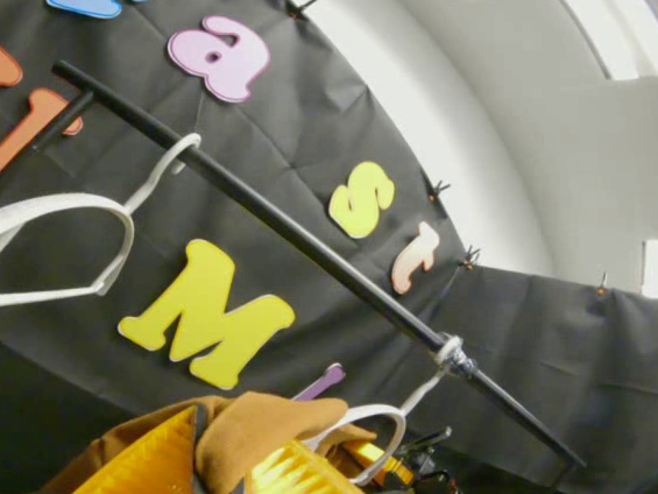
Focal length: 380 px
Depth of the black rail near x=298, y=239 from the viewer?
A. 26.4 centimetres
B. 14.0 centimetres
A
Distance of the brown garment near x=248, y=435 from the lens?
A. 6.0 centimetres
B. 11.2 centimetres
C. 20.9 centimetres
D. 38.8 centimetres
B
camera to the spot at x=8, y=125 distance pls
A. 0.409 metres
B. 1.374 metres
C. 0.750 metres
A
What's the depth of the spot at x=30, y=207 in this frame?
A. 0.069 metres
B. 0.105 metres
B
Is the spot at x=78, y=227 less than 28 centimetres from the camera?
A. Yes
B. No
B
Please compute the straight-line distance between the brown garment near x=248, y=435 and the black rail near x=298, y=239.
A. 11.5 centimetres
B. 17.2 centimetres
B
